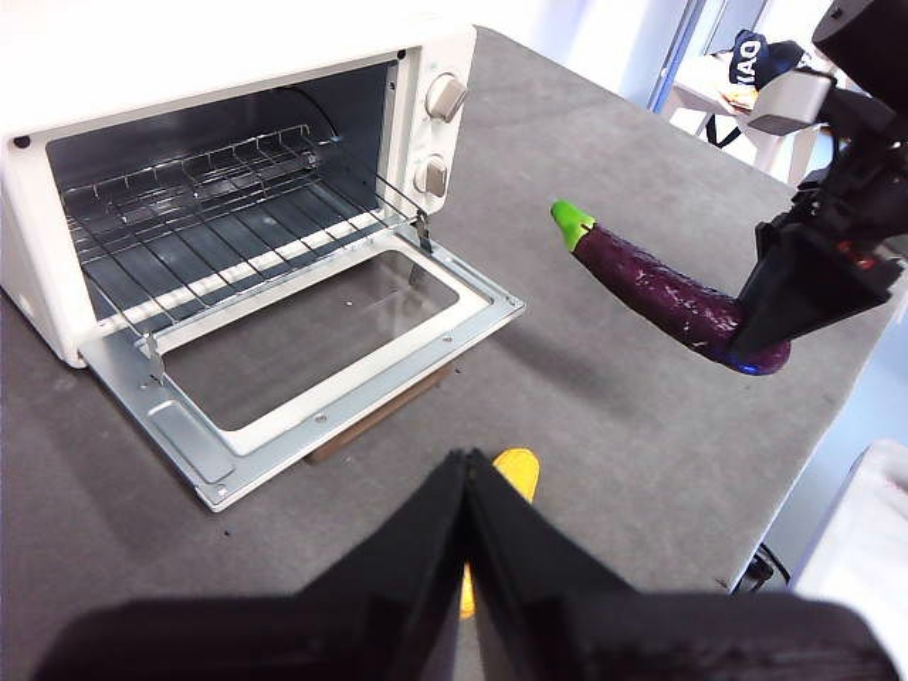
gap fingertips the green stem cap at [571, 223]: 0.339 metres.
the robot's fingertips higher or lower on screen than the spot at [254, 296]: Lower.
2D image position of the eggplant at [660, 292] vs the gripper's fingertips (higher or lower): Higher.
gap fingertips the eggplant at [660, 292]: 0.303 metres.
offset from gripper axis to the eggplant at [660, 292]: Right: 0.119 metres, down: 0.040 metres.
